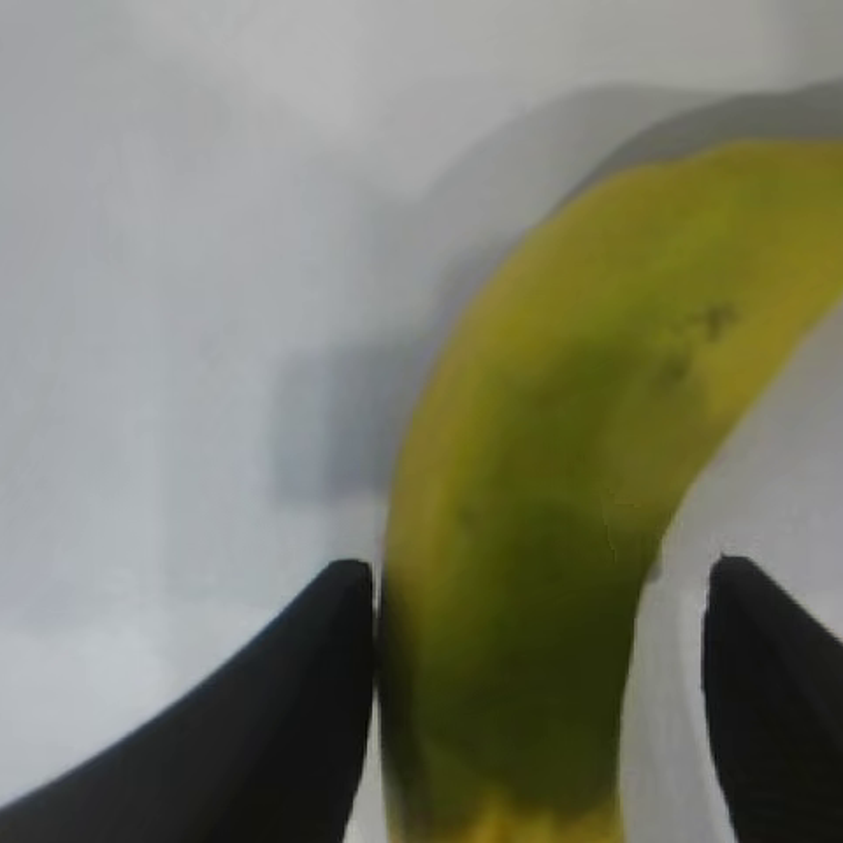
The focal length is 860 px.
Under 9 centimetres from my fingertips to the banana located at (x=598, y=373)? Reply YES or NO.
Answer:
YES
